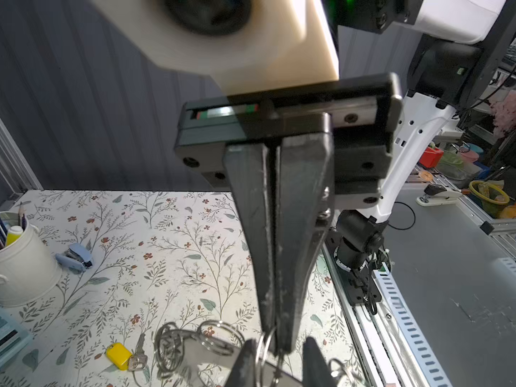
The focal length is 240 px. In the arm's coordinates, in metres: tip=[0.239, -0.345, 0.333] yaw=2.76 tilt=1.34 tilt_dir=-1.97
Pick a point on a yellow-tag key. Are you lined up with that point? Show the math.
Yellow-tag key: at (125, 357)
Going straight down, the gripper lands at: (276, 353)
Error right in the picture ≈ -0.206 m
Error up in the picture ≈ 0.109 m
Picture right, in the arm's axes = (cos(yaw), sin(yaw)) = (cos(2.76), sin(2.76)) = (-0.928, 0.372)
Picture up, in the arm's axes = (-sin(yaw), cos(yaw)) = (-0.372, -0.928)
Move = error right × picture right + error up × picture up = -0.206 × (-0.928, 0.372) + 0.109 × (-0.372, -0.928) = (0.151, -0.178) m
Goal = tip + move = (0.239, -0.345) + (0.151, -0.178) = (0.390, -0.523) m
Length of the move = √(0.151² + (-0.178)²) = 0.233 m
Lined up (within 0.02 m)? 0.233 ≥ 0.02, so no
